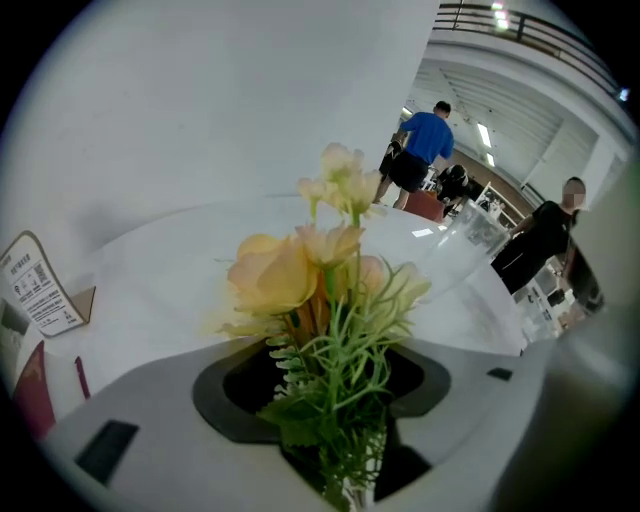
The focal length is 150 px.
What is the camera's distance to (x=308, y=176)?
0.28 meters

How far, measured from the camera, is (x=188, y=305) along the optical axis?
115mm

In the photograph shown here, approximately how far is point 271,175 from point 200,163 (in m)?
0.12

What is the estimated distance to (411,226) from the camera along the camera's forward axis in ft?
1.15

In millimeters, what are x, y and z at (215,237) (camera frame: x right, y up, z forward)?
(-143, 28, 178)

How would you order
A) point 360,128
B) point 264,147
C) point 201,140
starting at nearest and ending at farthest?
point 201,140, point 264,147, point 360,128

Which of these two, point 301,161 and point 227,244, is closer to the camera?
point 227,244

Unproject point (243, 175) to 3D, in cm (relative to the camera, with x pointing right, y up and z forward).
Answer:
(-13.1, 13.9, 21.8)

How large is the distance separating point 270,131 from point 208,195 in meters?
0.14

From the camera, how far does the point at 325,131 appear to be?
221 millimetres

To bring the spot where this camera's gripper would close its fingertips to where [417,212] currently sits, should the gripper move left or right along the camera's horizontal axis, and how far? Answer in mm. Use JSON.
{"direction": "right", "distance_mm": 1430}

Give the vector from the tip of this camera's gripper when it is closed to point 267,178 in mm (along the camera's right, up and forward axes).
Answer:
(-105, 197, 134)

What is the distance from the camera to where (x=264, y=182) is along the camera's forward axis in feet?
0.81

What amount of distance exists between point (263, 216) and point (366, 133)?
27.0 centimetres

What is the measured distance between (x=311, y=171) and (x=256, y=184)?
0.11 meters

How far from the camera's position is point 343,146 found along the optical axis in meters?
0.26

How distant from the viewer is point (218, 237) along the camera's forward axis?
0.18 metres

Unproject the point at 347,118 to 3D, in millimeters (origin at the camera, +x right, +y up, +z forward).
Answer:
(48, 256, 216)

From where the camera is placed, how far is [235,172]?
207mm

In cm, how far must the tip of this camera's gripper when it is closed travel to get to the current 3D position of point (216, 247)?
16.7

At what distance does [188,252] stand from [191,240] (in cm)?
2.2

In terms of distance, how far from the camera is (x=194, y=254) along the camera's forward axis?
0.498 ft

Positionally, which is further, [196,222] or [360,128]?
[360,128]

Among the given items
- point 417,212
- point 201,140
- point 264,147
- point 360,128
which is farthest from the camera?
point 417,212

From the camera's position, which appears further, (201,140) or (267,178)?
(267,178)

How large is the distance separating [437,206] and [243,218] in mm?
2300
